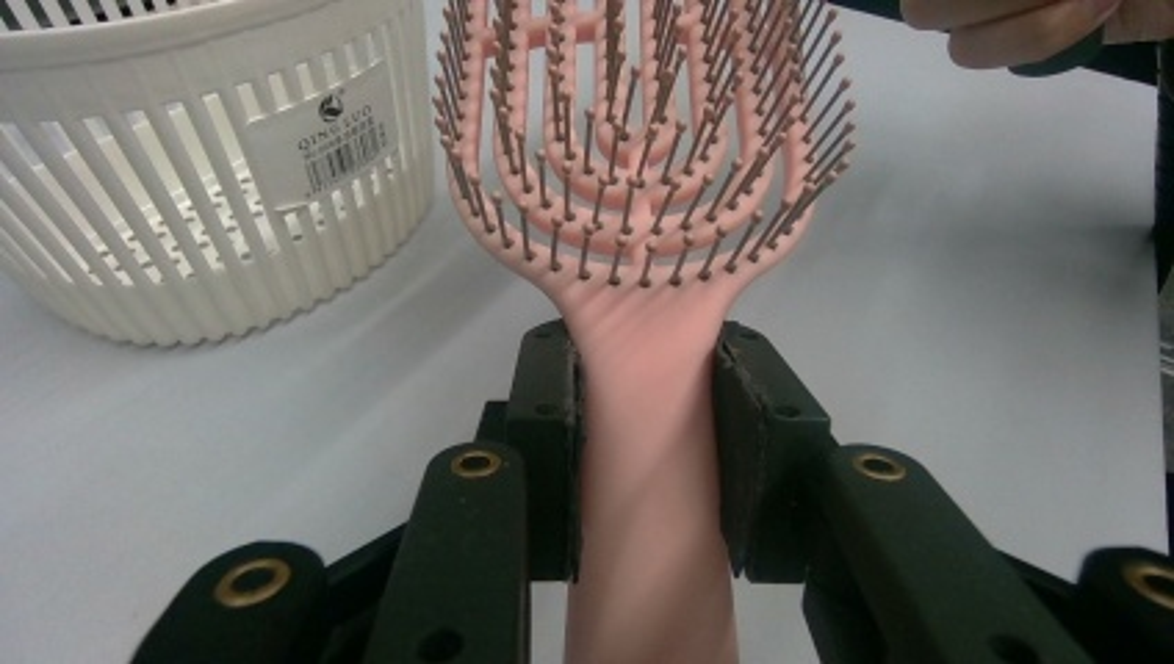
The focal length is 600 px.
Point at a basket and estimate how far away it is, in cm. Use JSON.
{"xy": [217, 145], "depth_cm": 15.1}
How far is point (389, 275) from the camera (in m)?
0.227
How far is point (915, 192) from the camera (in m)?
0.286
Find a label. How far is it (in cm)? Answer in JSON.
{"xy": [325, 136], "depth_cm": 17.2}
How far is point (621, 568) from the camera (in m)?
0.086
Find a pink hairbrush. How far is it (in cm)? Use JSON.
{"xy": [640, 239], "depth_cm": 9.2}
